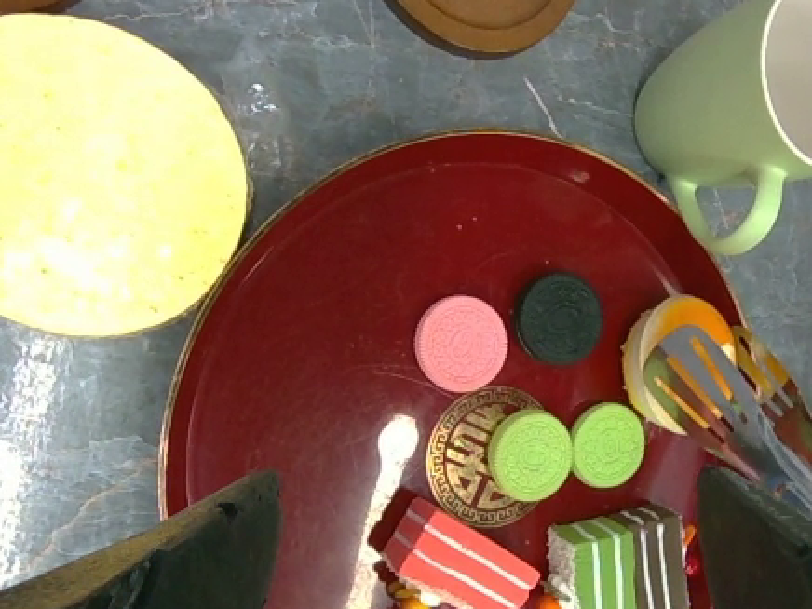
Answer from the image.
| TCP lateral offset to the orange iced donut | 0.087 m right |
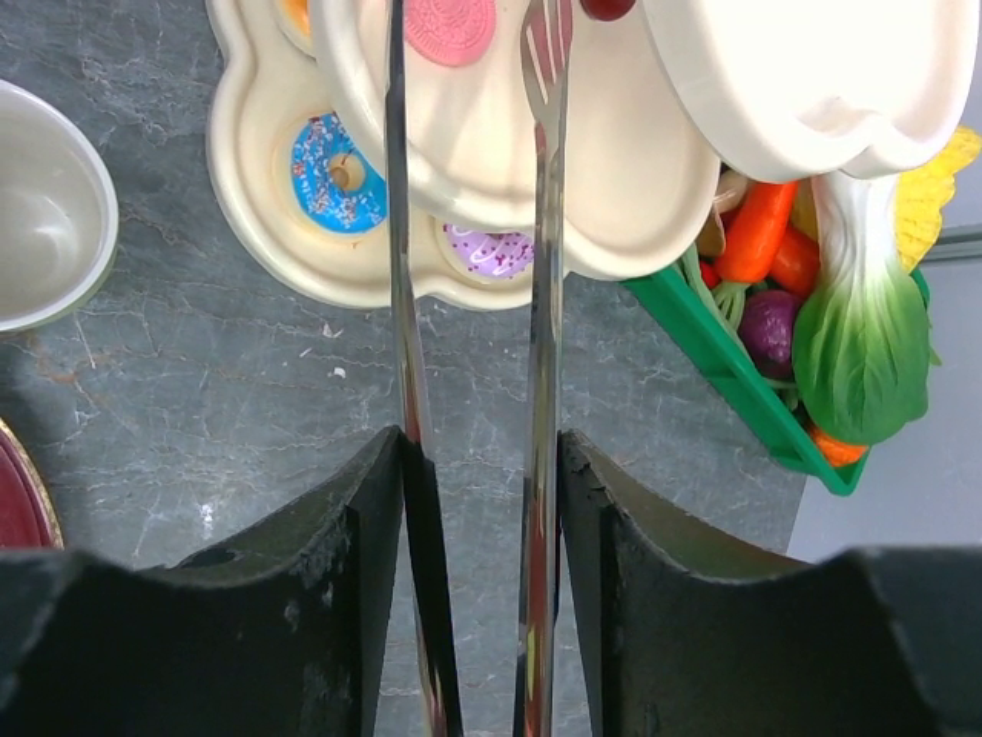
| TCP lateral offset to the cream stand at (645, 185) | 0.081 m right |
